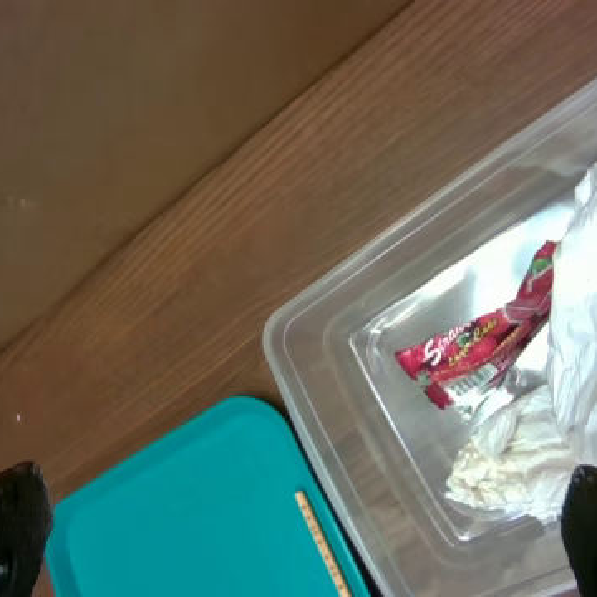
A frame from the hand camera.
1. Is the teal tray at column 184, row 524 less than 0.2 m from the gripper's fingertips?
Nope.
